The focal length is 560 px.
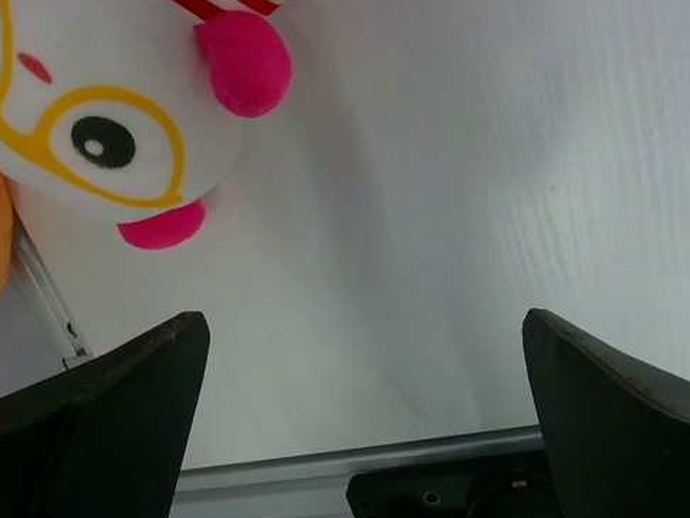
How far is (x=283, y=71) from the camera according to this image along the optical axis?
0.645ft

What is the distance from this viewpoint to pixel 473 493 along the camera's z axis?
0.990 ft

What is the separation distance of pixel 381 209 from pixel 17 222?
210 millimetres

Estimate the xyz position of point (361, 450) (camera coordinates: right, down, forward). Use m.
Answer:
(0.010, 0.110, 0.319)

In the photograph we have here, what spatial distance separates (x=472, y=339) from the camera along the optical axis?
0.276 metres

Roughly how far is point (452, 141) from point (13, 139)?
17.1 cm

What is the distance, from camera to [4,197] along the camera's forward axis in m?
0.294

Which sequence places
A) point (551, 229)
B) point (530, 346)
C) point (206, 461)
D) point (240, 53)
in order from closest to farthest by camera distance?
point (530, 346)
point (240, 53)
point (551, 229)
point (206, 461)

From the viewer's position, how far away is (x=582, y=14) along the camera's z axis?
0.690 ft

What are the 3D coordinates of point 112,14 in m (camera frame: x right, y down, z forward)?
(-0.076, -0.080, 0.181)

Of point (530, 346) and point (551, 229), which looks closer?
point (530, 346)

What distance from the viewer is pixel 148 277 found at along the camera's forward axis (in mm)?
303

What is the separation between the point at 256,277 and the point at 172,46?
0.130 metres

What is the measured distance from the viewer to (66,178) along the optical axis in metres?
0.208

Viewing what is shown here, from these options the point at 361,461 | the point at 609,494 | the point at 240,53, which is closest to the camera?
the point at 609,494

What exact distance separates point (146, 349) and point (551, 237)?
0.191 meters

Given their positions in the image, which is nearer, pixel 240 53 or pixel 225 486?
pixel 240 53

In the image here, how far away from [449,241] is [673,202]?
0.096 metres

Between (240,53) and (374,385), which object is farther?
(374,385)

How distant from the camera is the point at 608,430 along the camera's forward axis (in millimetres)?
95

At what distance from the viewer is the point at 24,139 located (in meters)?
0.199

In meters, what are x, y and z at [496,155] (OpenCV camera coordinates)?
(0.066, -0.045, 0.238)

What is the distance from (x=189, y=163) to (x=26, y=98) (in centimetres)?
5.8
